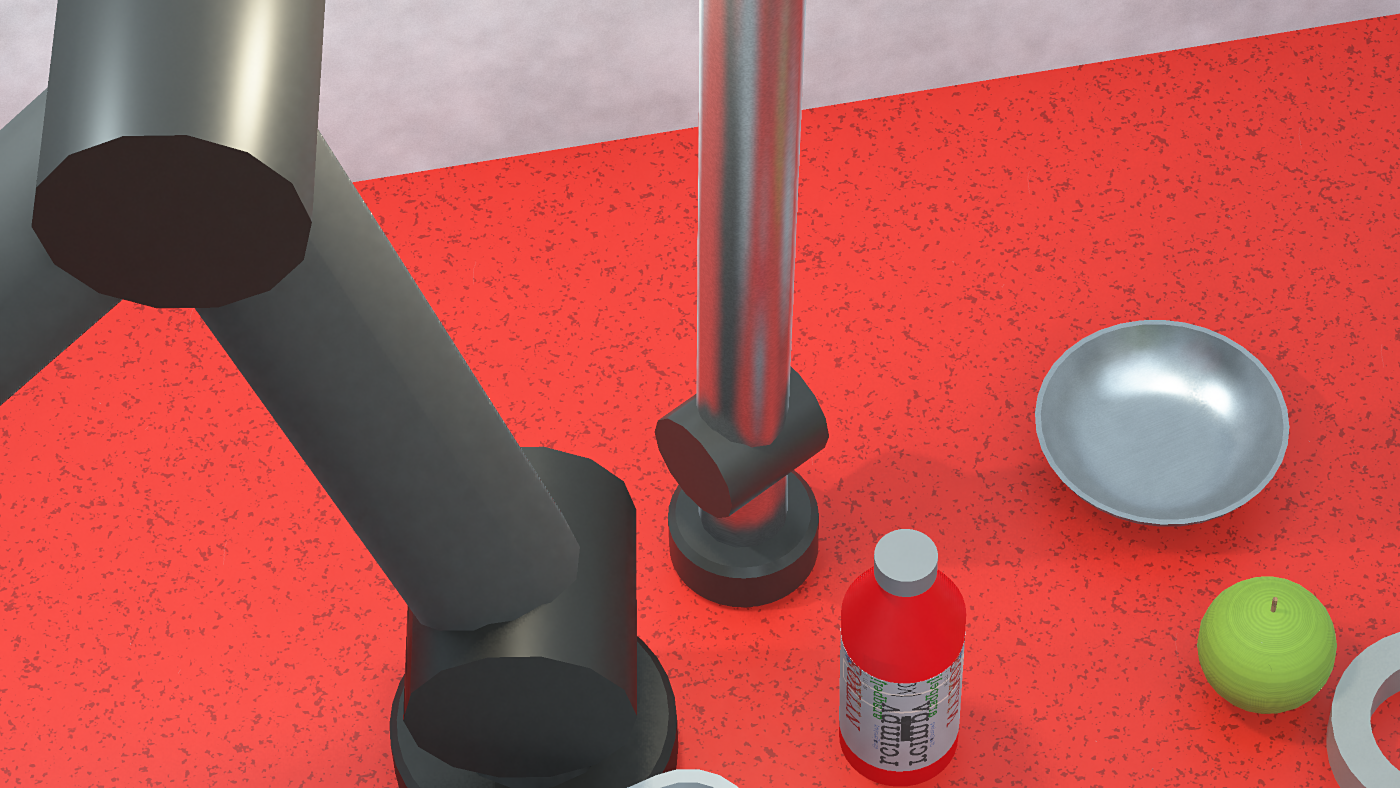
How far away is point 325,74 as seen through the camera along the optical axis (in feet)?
6.839

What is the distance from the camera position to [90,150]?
1462mm

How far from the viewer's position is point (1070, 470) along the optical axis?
6.606 ft

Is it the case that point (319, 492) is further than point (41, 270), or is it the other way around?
point (319, 492)

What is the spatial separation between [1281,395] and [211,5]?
73.5 cm

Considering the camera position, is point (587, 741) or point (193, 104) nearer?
point (193, 104)

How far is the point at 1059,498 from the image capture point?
2.022 meters

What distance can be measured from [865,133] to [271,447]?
38.7cm

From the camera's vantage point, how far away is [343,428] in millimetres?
1639

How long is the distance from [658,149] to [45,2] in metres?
0.366

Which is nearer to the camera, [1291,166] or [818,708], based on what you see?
[818,708]

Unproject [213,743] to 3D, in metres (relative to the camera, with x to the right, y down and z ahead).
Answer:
(-0.246, 0.177, 1.943)

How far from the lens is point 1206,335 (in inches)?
80.48

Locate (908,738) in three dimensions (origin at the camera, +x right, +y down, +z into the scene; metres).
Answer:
(0.102, 0.169, 1.883)

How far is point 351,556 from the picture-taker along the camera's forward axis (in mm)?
2009

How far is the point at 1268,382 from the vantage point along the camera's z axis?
202.5cm

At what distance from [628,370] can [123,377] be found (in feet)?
0.899

